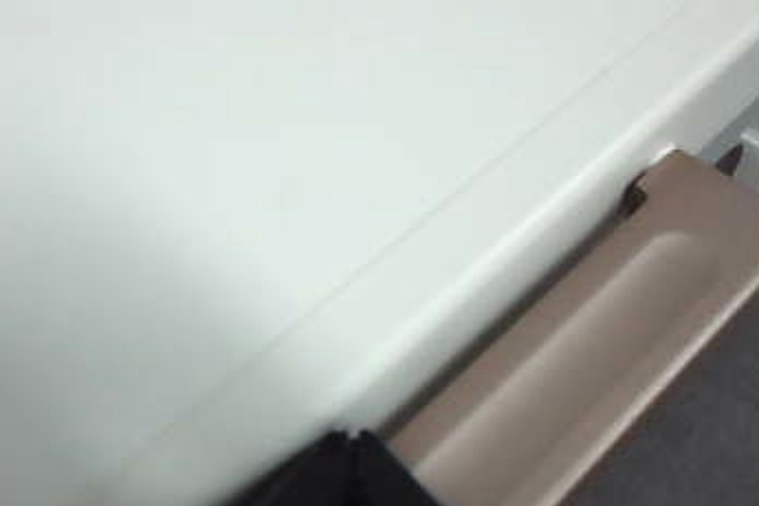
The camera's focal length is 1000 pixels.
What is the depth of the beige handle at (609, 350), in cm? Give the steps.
True span ≈ 2.2 cm
Edges: (550, 294), (657, 396)
Apparent span = √((657 - 550)² + (396 - 294)²) = 148 px
Depth = focal length · true span / apparent span = 1000 · 2.2 / 148 = 14.9 cm
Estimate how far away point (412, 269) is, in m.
0.142
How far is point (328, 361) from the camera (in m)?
0.133
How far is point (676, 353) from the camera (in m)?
0.149
